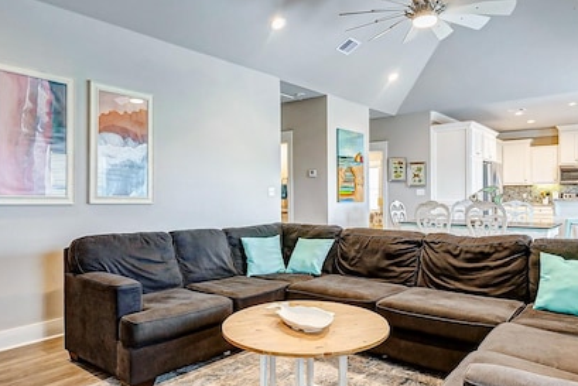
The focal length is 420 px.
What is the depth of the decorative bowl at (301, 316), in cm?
229.2
